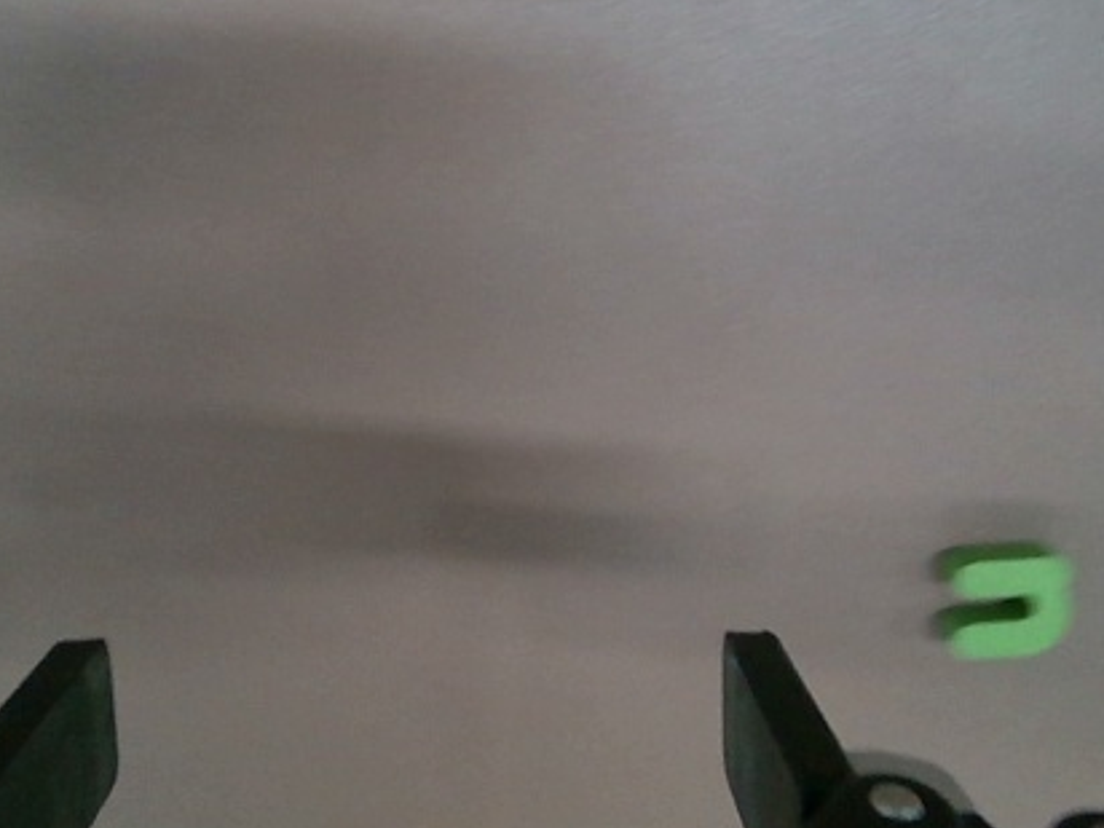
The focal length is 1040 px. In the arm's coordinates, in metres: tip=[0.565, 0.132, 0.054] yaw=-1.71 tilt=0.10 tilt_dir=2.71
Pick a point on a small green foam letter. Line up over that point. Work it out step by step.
Small green foam letter: at (1014, 585)
Spot straight below the gripper: (442, 496)
Gap right in the picture ~ 0.123 m
Gap up in the picture ~ -0.020 m
Picture right, in the arm's axes = (cos(yaw), sin(yaw)) = (cos(-1.71), sin(-1.71)) = (-0.139, -0.990)
Picture up, in the arm's axes = (-sin(yaw), cos(yaw)) = (0.990, -0.139)
Move = gap right * picture right + gap up * picture up = 0.123 * (-0.139, -0.990) + (-0.020) * (0.990, -0.139) = (-0.037, -0.119) m
Goal = tip + move = (0.565, 0.132) + (-0.037, -0.119) = (0.528, 0.013) m
Length of the move = sqrt((-0.037)**2 + (-0.119)**2) = 0.125 m
Lined up already (within 0.02 m)? 0.125 >= 0.02, so no
